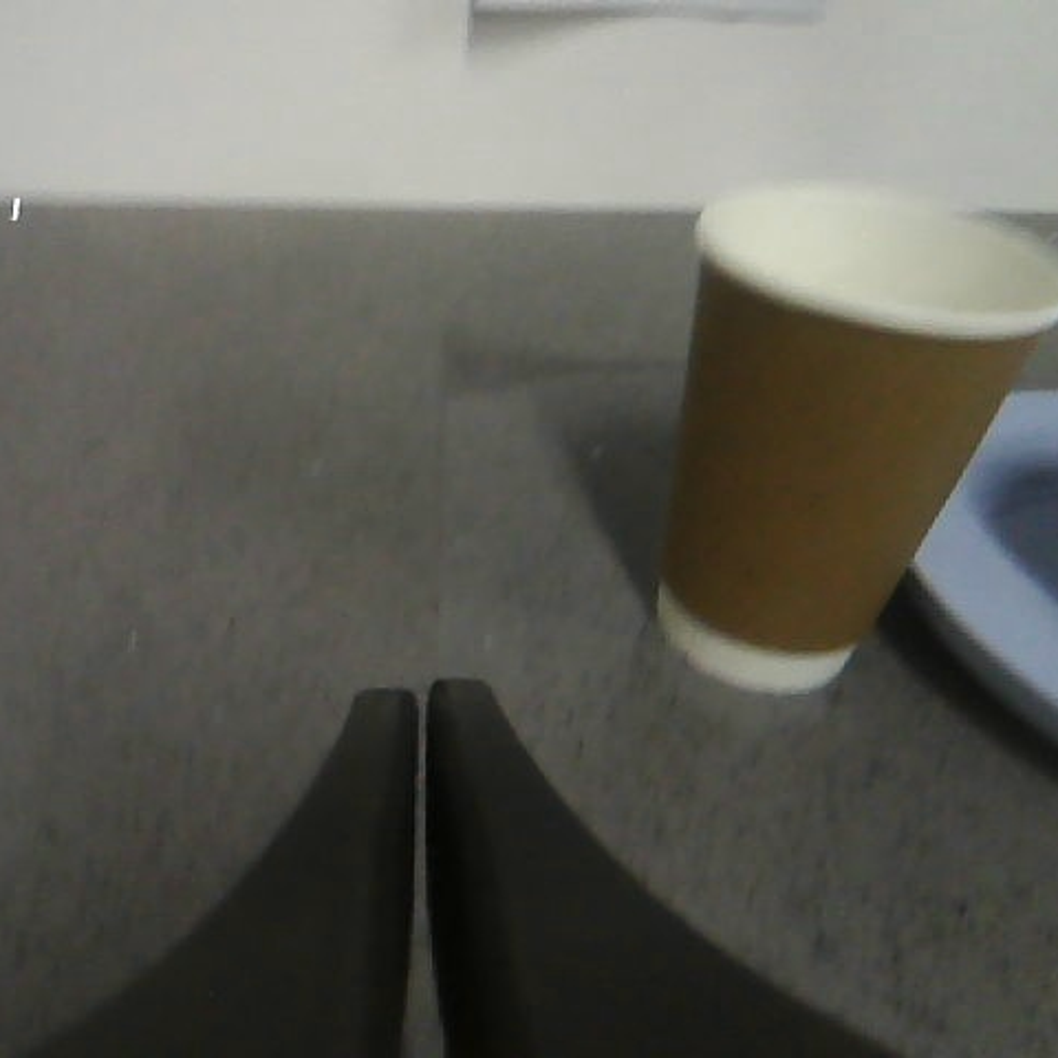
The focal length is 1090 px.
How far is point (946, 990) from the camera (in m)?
0.228
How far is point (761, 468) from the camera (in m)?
0.277
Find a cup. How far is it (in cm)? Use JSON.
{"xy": [871, 318], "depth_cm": 23.3}
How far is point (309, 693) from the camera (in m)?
0.294
